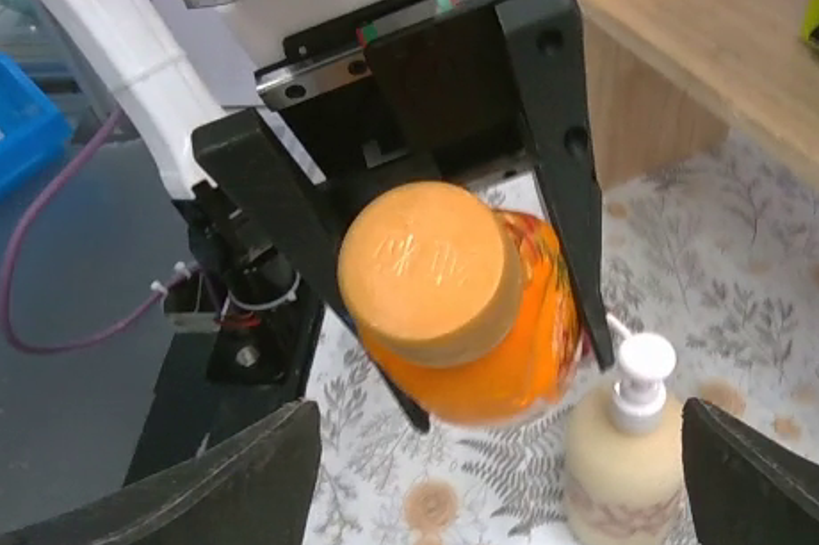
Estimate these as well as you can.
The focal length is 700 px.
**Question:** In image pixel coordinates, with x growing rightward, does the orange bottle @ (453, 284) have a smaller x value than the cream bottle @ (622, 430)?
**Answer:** Yes

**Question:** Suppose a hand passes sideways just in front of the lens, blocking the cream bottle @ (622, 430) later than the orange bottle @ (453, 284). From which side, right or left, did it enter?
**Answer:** Left

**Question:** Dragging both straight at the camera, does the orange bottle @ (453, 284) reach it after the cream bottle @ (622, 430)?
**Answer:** No

